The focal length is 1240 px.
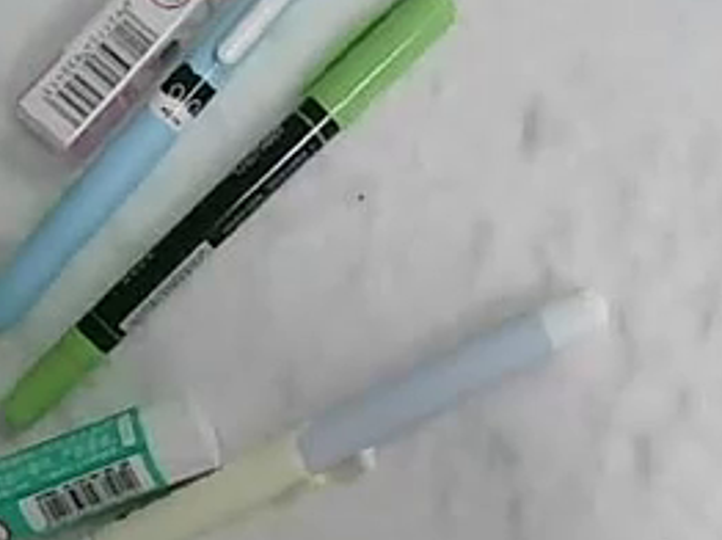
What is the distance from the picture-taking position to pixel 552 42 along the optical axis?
0.306 meters

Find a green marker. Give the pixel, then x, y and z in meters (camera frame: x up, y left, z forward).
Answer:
[241, 205], at (0.015, 0.028, 0.293)

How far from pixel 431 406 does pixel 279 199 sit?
6.1cm

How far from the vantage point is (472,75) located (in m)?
0.305

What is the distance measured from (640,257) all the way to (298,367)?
87 millimetres

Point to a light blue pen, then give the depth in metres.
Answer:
(169, 103), 0.296 metres

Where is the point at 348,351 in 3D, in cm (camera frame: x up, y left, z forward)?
(-1.9, 0.3, 29.7)

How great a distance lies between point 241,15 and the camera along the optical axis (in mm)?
298

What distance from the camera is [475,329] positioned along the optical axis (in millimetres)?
297

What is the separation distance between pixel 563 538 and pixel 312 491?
0.061m

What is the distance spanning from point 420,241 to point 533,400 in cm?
4.7

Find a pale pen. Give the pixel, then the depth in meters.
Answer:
[334,436], 0.290 meters

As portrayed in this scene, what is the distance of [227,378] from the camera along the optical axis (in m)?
0.296

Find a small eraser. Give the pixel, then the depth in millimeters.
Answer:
[130,45], 292 millimeters

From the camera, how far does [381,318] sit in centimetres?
29.8

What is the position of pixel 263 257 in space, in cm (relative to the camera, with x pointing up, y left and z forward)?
(0.3, 2.3, 29.9)

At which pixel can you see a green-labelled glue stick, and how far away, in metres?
(31, 500), 0.275 metres

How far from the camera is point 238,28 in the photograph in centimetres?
29.7

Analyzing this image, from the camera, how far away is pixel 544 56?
0.305m
